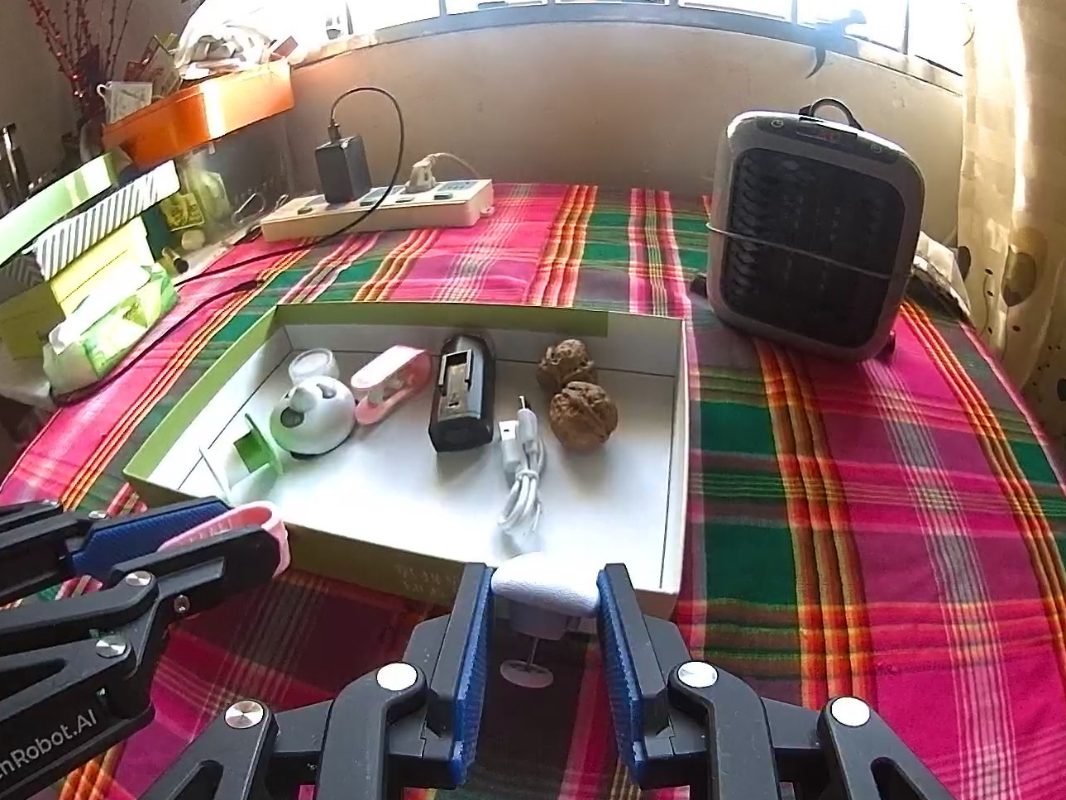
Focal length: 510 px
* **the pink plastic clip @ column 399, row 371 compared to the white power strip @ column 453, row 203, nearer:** the pink plastic clip
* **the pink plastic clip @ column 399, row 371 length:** 4.4 cm
